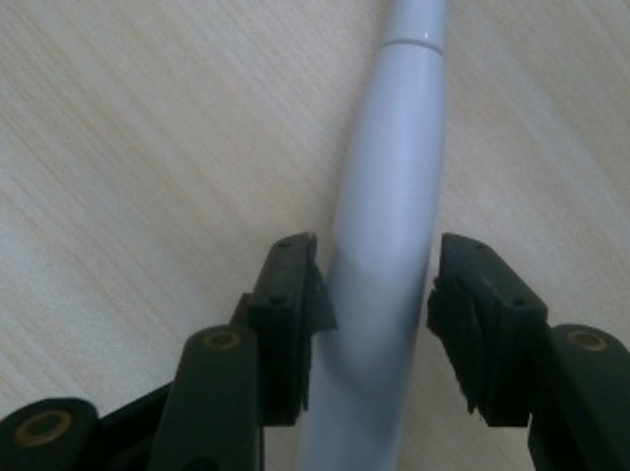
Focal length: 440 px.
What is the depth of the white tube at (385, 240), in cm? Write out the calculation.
Physical size ≈ 2.0 cm
Opposite edges: (336, 232), (431, 248)
Size in pixels = √((431 − 336)² + (248 − 232)²) = 96 px
Depth = focal length × physical size / size in pixels = 440 × 2.0 / 96 = 9.2 cm
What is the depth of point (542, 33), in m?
0.125
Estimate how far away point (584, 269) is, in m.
0.130
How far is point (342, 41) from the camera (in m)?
0.120
